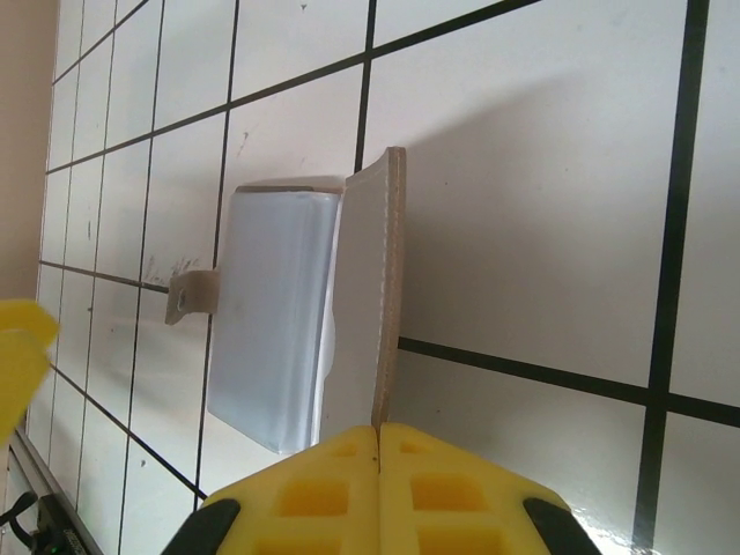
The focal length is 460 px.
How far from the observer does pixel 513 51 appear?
125 millimetres

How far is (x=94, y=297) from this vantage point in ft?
1.208

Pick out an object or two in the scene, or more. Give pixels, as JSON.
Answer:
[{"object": "thin grey-brown folding card holder", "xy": [361, 302]}]

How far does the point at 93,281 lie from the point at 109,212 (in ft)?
0.205

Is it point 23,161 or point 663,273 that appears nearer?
point 663,273

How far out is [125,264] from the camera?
32.4cm

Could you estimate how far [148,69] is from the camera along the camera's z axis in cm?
31.2

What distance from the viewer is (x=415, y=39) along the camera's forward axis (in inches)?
5.88

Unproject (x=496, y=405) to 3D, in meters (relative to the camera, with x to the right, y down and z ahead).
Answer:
(0.035, 0.033, 0.124)

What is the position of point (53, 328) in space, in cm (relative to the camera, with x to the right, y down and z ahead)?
(-11.3, 1.7, 16.2)

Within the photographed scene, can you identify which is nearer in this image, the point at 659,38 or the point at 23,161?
the point at 659,38

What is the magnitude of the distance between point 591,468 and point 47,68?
690 millimetres

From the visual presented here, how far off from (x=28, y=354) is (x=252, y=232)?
8.8 centimetres

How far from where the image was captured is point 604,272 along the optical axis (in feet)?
0.350

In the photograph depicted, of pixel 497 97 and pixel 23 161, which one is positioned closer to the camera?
pixel 497 97

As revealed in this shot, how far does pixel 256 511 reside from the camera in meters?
0.061

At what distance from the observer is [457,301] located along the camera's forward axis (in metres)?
0.134

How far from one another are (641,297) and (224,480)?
0.198 meters
